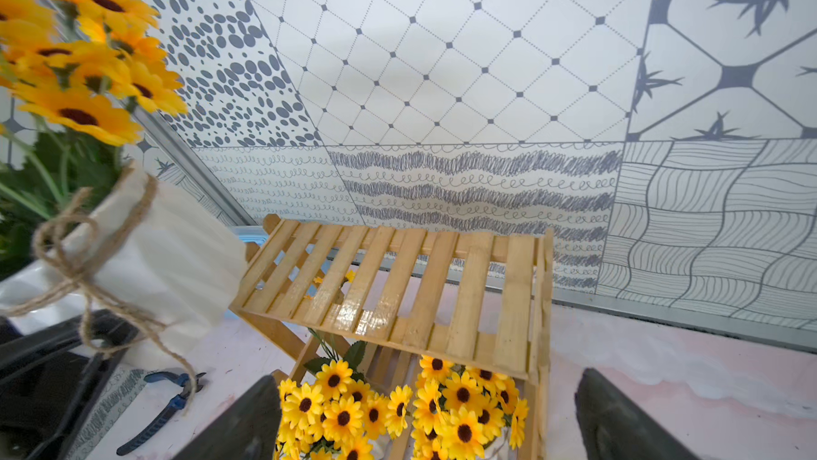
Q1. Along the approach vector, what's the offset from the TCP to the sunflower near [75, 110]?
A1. approx. 8.2 centimeters

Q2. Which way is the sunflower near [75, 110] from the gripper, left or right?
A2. left

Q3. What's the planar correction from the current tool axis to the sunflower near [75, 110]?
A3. 16.2 centimeters to the left / 6.5 centimeters up

